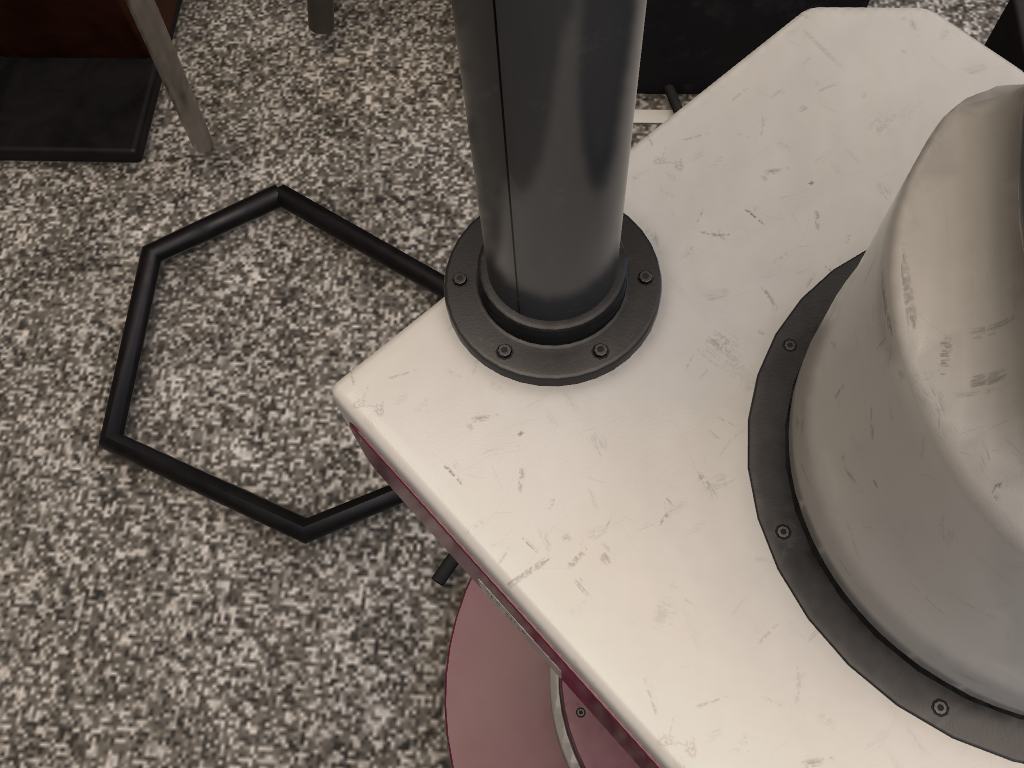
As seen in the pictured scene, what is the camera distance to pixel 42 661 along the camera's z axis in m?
1.035

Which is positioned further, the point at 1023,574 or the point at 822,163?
the point at 822,163

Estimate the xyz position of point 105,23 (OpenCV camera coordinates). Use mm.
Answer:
(-544, -482, 1276)

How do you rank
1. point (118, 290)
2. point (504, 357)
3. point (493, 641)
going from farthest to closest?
point (118, 290), point (493, 641), point (504, 357)

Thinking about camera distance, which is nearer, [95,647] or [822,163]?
[822,163]

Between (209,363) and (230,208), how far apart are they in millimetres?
209

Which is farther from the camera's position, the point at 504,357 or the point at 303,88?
the point at 303,88

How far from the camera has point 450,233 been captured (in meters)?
1.230

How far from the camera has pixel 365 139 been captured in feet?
4.252

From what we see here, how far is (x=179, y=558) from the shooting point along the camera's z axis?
107.4 cm

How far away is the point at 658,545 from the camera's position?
35.3 cm

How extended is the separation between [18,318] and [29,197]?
0.185 m

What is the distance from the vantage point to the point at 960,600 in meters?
0.268

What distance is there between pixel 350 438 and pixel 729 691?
2.742ft

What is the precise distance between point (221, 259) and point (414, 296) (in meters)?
0.260

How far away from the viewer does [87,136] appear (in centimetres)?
128.4

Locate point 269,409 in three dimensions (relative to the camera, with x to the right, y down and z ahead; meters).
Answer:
(-0.290, 0.031, 1.142)

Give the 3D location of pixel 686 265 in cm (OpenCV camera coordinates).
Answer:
(7.3, -5.0, 39.9)

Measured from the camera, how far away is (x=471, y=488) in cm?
36.5

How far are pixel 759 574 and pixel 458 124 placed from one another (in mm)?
1055

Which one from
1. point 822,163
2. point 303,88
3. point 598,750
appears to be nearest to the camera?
point 822,163

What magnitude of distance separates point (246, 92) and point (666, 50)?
1.910 ft

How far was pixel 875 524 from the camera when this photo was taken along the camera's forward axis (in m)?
0.290
